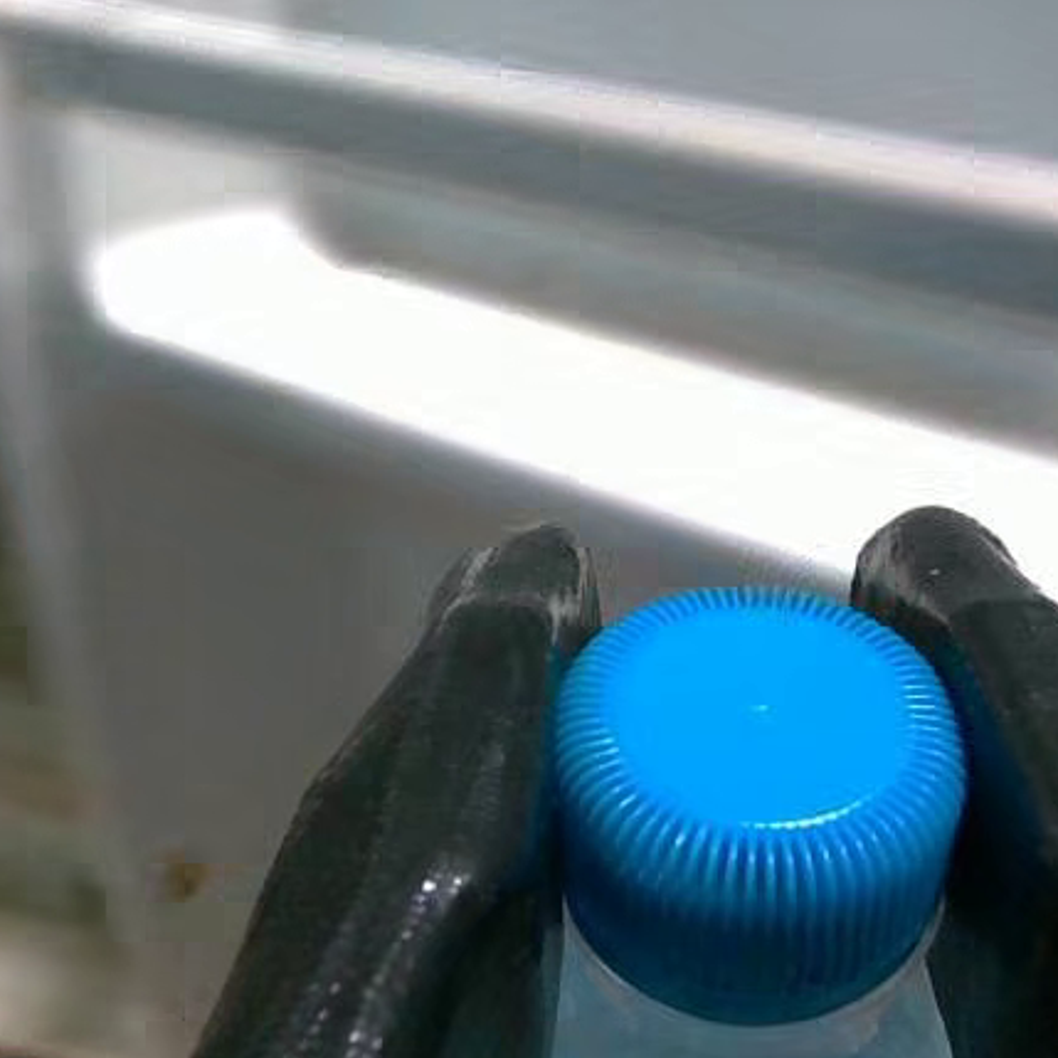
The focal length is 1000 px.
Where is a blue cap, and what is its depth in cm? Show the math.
Position in the image: (760, 760)
Endpoints: (746, 589), (780, 1022)
Apparent span = √((780 − 746)² + (1022 − 589)²) = 434 px
True span ≈ 3.1 cm
Distance = focal length × true span / apparent span = 1000 × 3.1 / 434 = 7.1 cm
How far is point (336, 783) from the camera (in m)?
0.063
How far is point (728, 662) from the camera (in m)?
0.072
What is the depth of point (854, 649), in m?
0.073
